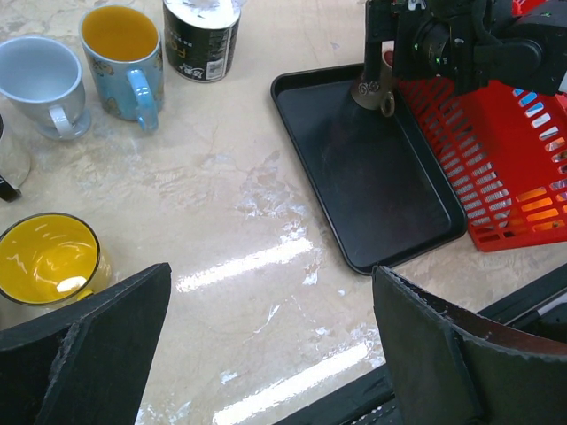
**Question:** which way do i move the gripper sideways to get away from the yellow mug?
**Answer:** Right.

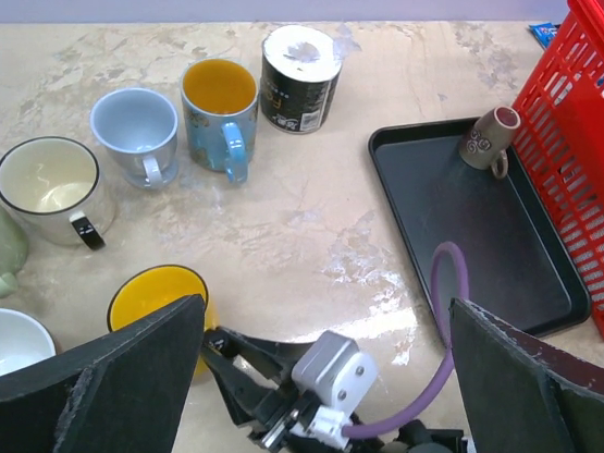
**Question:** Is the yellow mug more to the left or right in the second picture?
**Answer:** Left.

